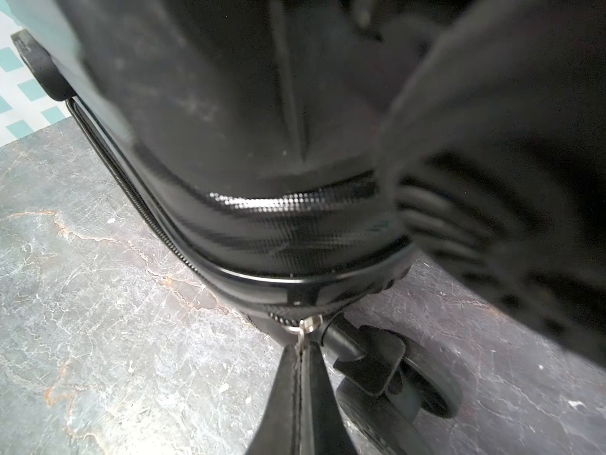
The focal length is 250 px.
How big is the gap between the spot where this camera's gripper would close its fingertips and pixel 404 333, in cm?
11.7

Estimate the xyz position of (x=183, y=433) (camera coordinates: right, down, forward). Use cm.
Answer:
(-7.7, 12.3, 16.5)

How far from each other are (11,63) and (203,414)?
24.35 inches

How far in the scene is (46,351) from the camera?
0.680 feet

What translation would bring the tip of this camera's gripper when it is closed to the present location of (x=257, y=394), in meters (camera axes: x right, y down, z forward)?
(-0.030, 0.056, 0.077)

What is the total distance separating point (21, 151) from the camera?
0.420 metres

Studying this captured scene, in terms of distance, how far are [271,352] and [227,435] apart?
5.1 cm

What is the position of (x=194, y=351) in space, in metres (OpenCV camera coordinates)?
(-0.083, 0.087, 0.195)

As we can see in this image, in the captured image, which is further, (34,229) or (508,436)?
(34,229)

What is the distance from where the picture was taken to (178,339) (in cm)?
20.2

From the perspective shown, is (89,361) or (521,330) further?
(89,361)

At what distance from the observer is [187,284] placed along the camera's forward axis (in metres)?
0.230

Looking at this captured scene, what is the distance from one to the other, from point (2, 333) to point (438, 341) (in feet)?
1.177

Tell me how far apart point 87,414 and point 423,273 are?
26.4 cm

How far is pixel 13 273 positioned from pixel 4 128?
1.173 feet

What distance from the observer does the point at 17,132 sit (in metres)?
0.453

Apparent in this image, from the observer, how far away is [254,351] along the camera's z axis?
0.623 feet

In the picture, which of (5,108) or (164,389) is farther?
(5,108)

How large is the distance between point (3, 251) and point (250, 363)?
318 millimetres

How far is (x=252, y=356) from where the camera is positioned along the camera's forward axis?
0.188 m

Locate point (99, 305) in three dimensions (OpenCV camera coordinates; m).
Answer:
(-0.183, 0.064, 0.228)

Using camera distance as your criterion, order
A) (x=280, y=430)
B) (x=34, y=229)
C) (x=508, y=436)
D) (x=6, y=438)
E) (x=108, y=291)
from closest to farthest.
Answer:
(x=280, y=430), (x=508, y=436), (x=6, y=438), (x=108, y=291), (x=34, y=229)

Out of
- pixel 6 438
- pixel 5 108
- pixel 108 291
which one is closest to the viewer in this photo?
pixel 6 438

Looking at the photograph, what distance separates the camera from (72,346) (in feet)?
0.681

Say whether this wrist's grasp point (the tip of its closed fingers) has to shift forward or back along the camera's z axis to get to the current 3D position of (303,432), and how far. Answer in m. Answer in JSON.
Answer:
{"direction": "back", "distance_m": 0.036}

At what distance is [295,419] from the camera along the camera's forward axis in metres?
0.066

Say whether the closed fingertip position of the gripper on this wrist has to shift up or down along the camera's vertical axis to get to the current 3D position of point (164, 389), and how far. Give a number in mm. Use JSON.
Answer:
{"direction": "down", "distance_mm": 58}
